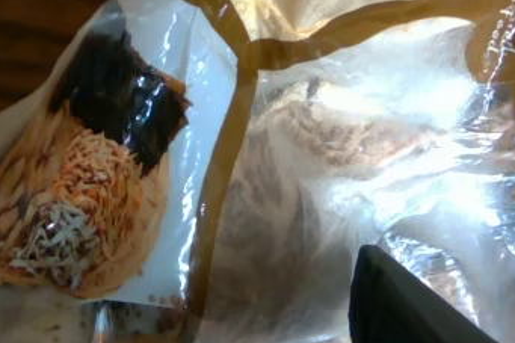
What's the end-effector-frame vertical offset between the gripper's line and the packet at (292, 115) (inches)?
1.1 in up
Depth estimate for the packet at (292, 115), please. Use inches.
3.7 in
Gripper needs to go left or right to reach the packet at (292, 115)?
right
